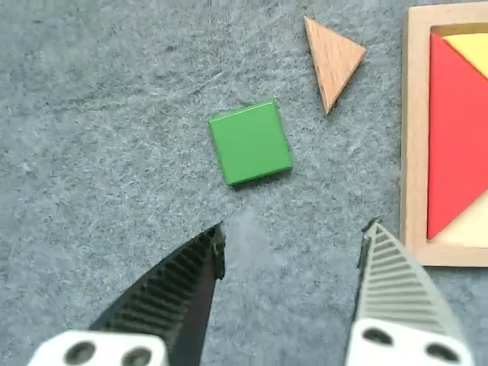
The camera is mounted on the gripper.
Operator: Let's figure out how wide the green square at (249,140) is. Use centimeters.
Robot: Approximately 3.5 cm.
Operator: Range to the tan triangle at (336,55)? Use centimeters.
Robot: About 16.3 cm from the camera.
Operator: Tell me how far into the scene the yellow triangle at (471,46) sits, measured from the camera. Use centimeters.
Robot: I'd estimate 15.4 cm.
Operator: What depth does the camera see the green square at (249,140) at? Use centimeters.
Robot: I'd say 17.3 cm.
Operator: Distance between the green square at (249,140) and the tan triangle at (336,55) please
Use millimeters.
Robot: Around 57 mm.
